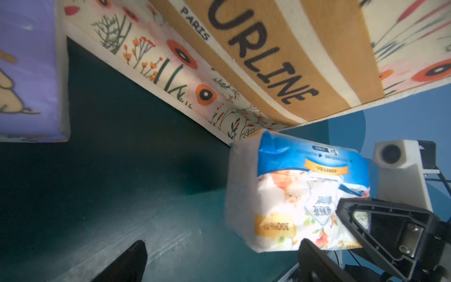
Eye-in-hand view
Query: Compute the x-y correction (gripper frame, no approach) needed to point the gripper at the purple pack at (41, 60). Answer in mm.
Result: 91 mm to the left, then 88 mm up
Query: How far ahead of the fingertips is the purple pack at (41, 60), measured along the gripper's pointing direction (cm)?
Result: 2.6 cm
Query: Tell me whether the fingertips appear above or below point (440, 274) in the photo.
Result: above
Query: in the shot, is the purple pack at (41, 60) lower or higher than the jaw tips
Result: higher
